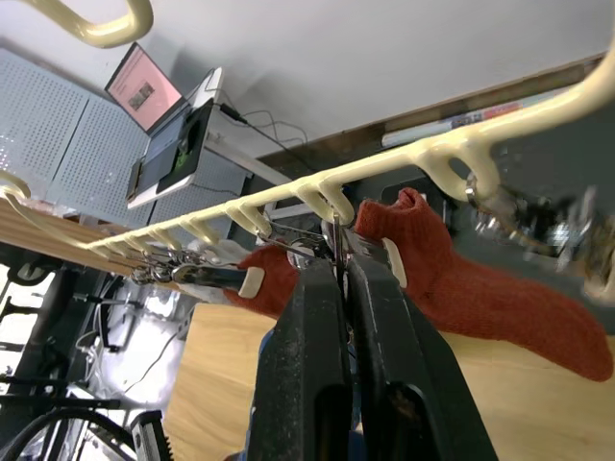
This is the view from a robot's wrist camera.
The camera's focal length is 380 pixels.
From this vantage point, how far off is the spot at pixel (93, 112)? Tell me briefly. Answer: Depth: 61.4 inches.
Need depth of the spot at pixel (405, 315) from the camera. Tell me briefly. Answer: Roughly 2.8 inches from the viewpoint.
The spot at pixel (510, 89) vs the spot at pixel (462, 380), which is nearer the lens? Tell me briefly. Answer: The closer one is the spot at pixel (462, 380).
